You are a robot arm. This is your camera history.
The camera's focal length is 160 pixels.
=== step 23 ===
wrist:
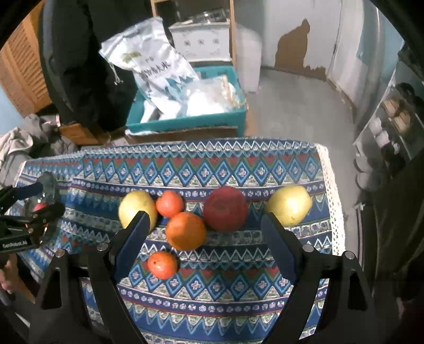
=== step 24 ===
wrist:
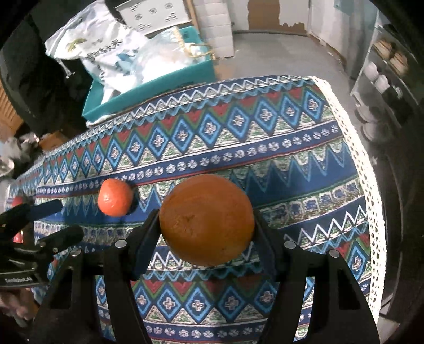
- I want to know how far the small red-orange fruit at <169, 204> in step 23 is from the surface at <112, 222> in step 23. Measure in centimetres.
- 14.2 centimetres
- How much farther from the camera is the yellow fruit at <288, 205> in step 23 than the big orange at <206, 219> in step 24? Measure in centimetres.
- 13.0 centimetres
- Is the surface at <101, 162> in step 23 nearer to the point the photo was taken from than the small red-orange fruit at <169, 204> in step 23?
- no
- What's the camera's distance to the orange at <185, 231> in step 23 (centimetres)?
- 22.4 centimetres
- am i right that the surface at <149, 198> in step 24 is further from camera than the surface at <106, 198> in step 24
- yes
